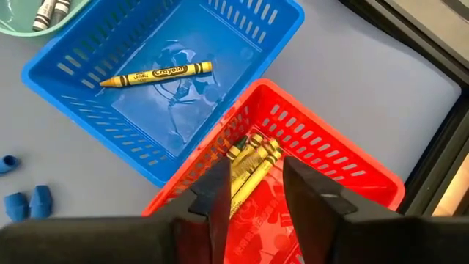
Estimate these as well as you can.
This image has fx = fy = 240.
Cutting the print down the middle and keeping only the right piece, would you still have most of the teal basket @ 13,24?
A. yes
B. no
B

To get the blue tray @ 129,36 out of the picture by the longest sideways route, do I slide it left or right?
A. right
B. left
A

